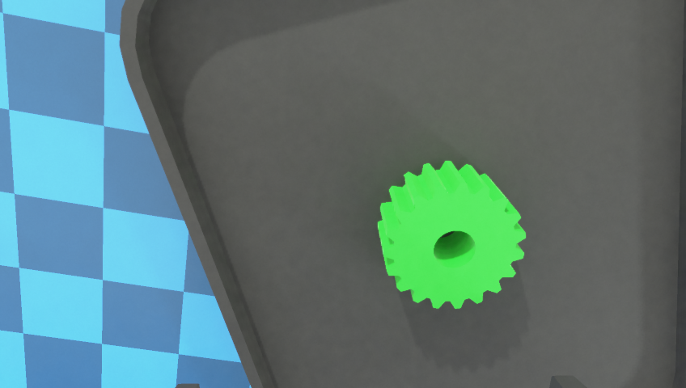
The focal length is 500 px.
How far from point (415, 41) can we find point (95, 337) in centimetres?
13.3

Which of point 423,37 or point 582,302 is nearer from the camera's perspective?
point 423,37

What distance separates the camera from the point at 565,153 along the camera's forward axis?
0.135 metres

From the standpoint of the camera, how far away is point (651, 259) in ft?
0.487

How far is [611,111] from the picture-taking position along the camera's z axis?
0.429 feet

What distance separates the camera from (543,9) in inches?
4.75

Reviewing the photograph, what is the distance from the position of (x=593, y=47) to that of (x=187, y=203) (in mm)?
111

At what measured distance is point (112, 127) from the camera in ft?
0.435

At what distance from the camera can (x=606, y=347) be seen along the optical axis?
16.1cm

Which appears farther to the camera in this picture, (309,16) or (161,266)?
(161,266)

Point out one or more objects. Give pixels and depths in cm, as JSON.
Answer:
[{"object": "tray", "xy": [393, 99], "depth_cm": 12.8}, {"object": "gear", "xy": [457, 251], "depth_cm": 13.5}]

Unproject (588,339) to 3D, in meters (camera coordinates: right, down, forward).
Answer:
(0.079, 0.047, 0.159)

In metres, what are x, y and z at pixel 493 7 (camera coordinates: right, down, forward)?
(0.037, -0.045, 0.120)

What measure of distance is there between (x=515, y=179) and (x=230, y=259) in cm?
8.4

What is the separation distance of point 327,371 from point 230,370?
32 mm

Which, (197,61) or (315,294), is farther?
(315,294)

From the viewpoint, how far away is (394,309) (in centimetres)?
15.3

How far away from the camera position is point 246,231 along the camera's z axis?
0.465 ft
